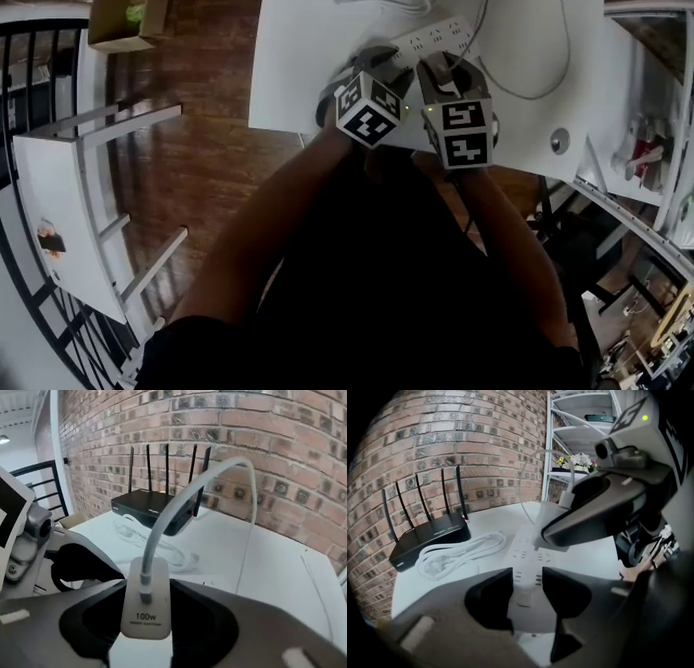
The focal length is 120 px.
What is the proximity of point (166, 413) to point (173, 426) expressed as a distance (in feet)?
0.21

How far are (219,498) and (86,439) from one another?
103.8 centimetres

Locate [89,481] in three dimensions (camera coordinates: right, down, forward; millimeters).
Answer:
(-750, -428, 879)

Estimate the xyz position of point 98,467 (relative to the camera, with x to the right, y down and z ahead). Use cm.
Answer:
(-54.8, -45.5, 72.2)

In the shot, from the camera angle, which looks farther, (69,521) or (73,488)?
(73,488)

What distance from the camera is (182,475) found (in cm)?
46.6

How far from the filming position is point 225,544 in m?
0.30

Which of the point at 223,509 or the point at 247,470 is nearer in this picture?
the point at 247,470

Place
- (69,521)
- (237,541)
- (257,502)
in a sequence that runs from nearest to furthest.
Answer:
(237,541)
(257,502)
(69,521)

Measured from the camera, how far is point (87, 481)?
88.9 centimetres

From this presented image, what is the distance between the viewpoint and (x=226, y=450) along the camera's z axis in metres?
0.35

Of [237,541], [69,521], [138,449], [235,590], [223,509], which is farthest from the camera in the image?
[69,521]

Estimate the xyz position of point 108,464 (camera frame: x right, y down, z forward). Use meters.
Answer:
(-0.412, -0.425, 0.648)

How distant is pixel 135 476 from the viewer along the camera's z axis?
58.7 centimetres

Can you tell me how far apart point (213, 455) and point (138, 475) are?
382mm

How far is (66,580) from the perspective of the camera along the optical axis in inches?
4.55

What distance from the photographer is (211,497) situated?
1.480ft

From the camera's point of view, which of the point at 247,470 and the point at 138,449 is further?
the point at 138,449

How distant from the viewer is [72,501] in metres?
1.11

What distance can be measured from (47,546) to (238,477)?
19.13 inches

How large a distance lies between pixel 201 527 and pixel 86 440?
106.7 centimetres

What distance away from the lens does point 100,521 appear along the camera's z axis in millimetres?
329

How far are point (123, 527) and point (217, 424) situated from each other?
43.2 centimetres
